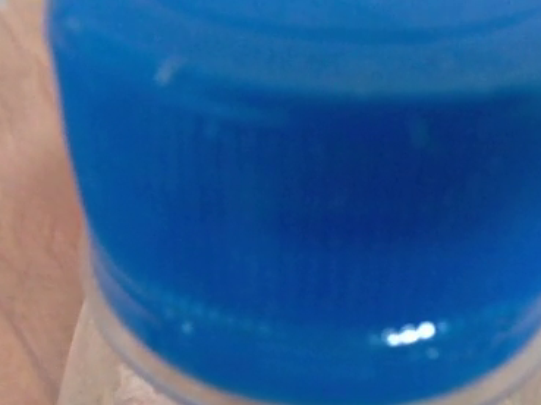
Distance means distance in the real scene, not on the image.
Query: Could you work out the distance between the spot at pixel (43, 88) and the spot at pixel (40, 71)?
Result: 0.008 m.
Query: the depth at the spot at pixel (2, 28)?
A: 0.154 m
B: 0.100 m
C: 0.366 m
D: 0.237 m
Result: A
Query: Can you tell how far the spot at pixel (13, 90) is from the camera?
A: 0.277 m
B: 0.444 m
C: 0.172 m
Result: C
Query: What is the distance between the camera and the spot at pixel (43, 88)?
A: 1.489 m
B: 0.737 m
C: 0.181 m
D: 0.365 m
Result: C
Query: Estimate depth: the spot at pixel (16, 134).
A: 0.367 m
B: 0.731 m
C: 0.093 m
D: 0.184 m
Result: D
Query: How far is the spot at pixel (40, 71) from where the picture was taken?
A: 0.335 m
B: 0.175 m
Result: B
Query: I want to know how far the spot at pixel (16, 134) is from the spot at pixel (2, 28).
A: 0.040 m
B: 0.057 m
C: 0.082 m
D: 0.118 m
Result: A
